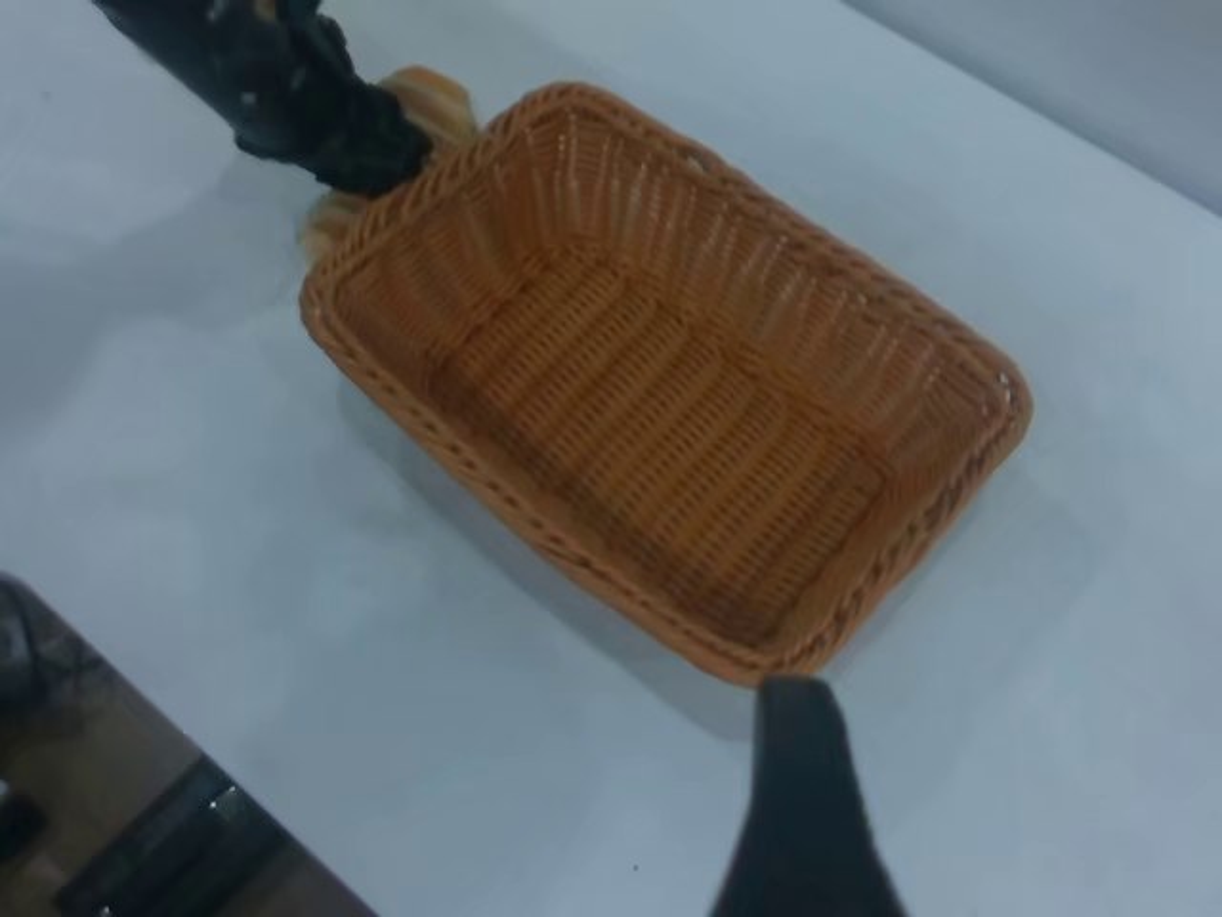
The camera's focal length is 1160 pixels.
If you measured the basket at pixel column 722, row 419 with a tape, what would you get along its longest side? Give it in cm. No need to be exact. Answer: 29 cm.
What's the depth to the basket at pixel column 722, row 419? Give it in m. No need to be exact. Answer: 0.59 m.
